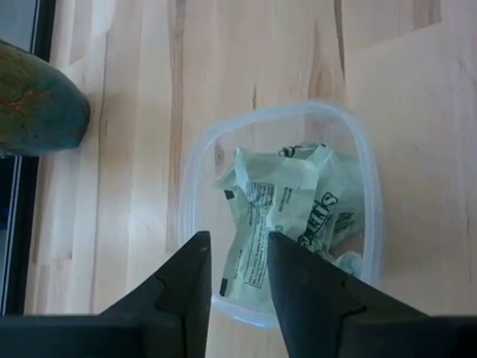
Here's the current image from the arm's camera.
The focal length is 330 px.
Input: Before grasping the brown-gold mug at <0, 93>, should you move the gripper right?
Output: No.
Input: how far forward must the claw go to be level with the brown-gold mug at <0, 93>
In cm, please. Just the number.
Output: 17
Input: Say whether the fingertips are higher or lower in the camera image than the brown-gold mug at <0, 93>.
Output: Lower.
